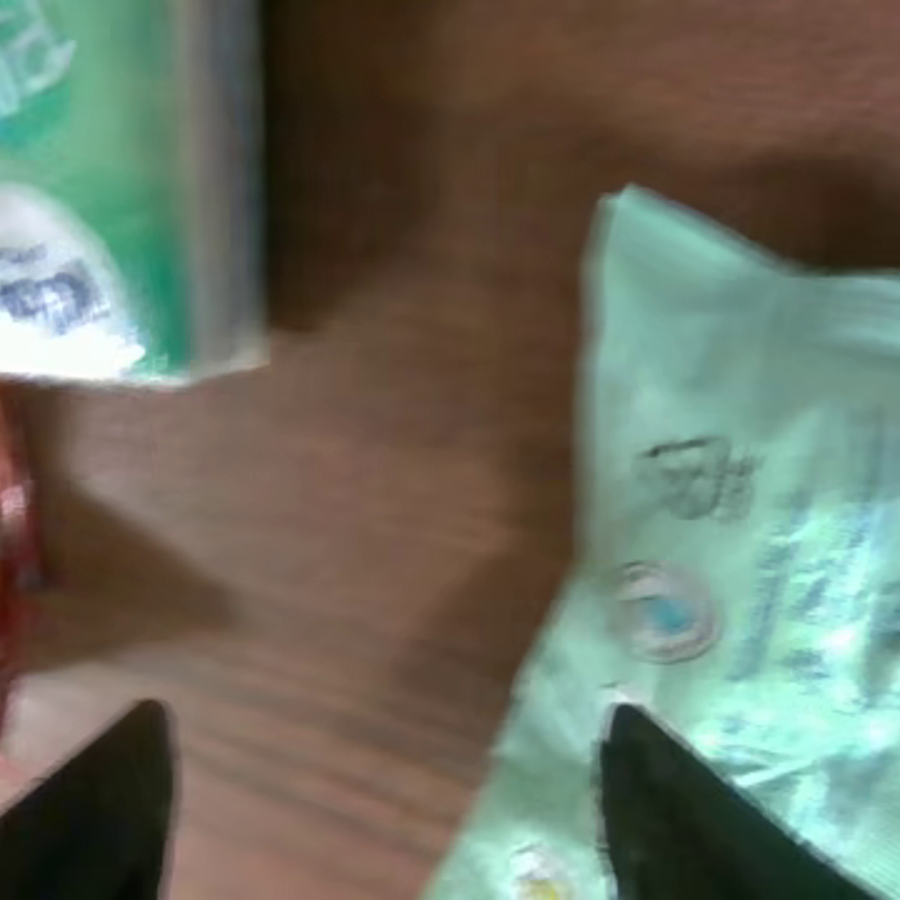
1. Sighting down the gripper, is the green packet near [66, 108] within 4 centimetres of that line? Return a boolean.
false
2. Measured only along the gripper's pointing direction, how far away from the fingertips is the green packet near [66, 108]?
approximately 3.9 centimetres
